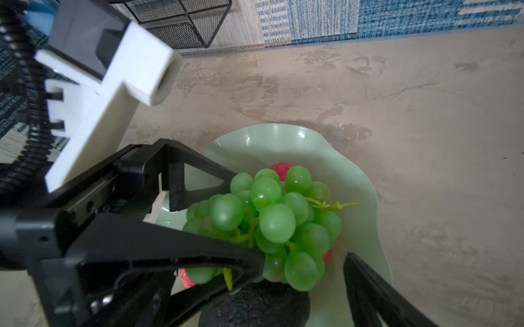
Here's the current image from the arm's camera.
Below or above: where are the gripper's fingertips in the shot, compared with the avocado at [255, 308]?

above

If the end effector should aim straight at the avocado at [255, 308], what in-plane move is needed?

0.001 m to the left, 0.051 m down

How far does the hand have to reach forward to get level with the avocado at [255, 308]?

0.007 m

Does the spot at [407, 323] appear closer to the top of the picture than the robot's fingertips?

no

